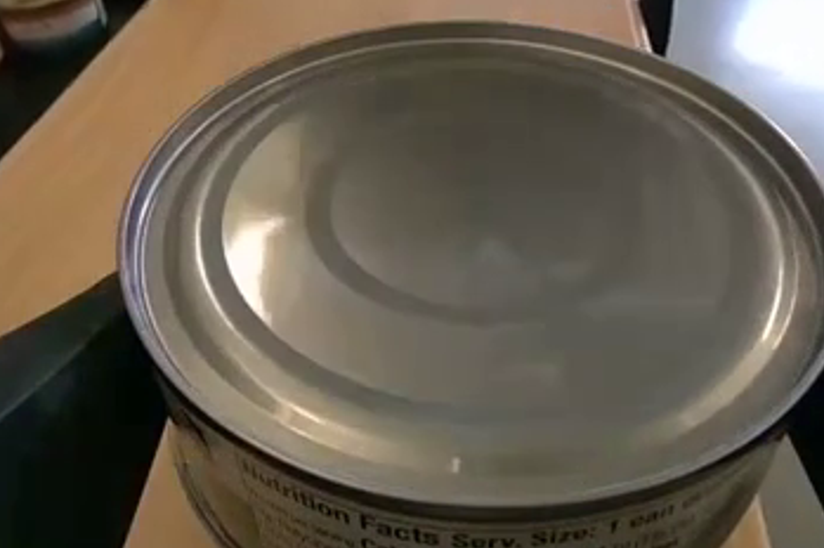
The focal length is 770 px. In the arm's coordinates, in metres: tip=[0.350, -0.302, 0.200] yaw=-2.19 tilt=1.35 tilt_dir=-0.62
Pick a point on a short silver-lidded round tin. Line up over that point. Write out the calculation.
Short silver-lidded round tin: at (485, 253)
Going straight down, the gripper lands at: (483, 301)
Error right in the image ~ -0.002 m
Error up in the image ~ -0.010 m (measured in the arm's xy plane; from this camera angle, the point appears above the landing spot)
Image right, in the arm's axes = (cos(yaw), sin(yaw)) = (cos(-2.19), sin(-2.19)) = (-0.580, -0.814)
Image up, in the arm's axes = (-sin(yaw), cos(yaw)) = (0.814, -0.580)
Move = error right * image right + error up * image up = -0.002 * (-0.580, -0.814) + (-0.010) * (0.814, -0.580) = (-0.007, 0.007) m
New position = tip + move = (0.350, -0.302) + (-0.007, 0.007) = (0.343, -0.295) m
Distance to move = sqrt((-0.007)**2 + 0.007**2) = 0.010 m
Lined up before the move (within 0.02 m)? 0.010 < 0.02, so yes
